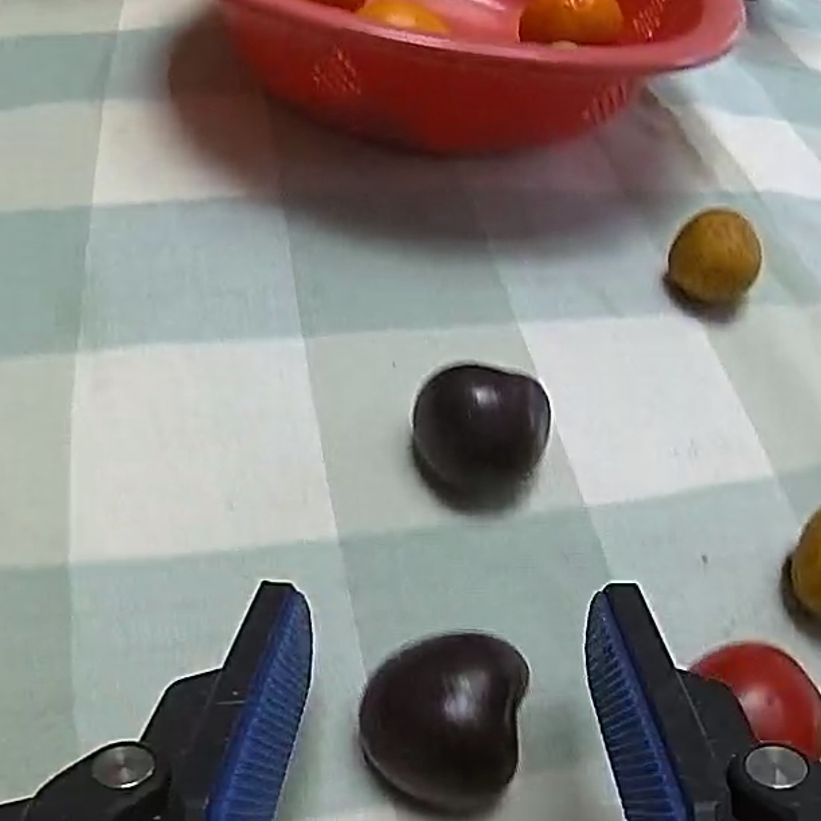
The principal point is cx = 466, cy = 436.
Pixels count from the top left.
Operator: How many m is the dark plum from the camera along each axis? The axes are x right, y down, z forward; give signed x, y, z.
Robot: (0.000, 0.049, 0.121)
